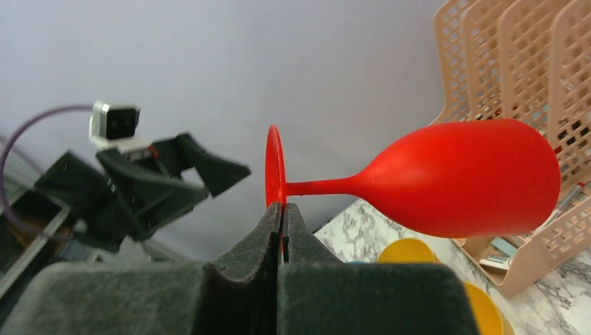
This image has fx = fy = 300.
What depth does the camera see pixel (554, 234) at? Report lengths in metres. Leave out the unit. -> 0.397
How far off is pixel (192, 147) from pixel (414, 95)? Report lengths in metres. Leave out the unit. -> 0.545
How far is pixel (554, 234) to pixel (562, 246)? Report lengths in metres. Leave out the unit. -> 0.027
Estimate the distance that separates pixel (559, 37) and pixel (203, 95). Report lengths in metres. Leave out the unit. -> 0.587
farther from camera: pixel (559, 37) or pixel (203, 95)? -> pixel (203, 95)
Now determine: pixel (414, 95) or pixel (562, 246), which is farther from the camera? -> pixel (414, 95)
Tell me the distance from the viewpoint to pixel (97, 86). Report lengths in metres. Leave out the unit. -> 0.607
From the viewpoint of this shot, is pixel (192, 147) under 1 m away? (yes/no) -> Yes.
